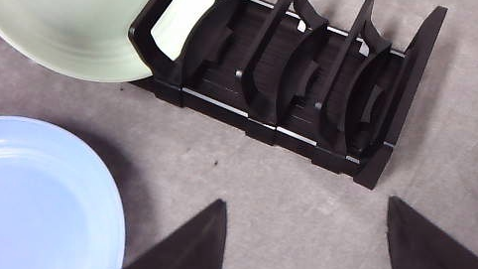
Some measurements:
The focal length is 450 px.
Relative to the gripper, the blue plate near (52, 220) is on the left.
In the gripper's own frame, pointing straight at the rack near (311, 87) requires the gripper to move down.
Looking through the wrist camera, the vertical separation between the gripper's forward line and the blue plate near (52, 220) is 11 cm down.
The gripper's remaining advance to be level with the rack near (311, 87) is 24 cm.
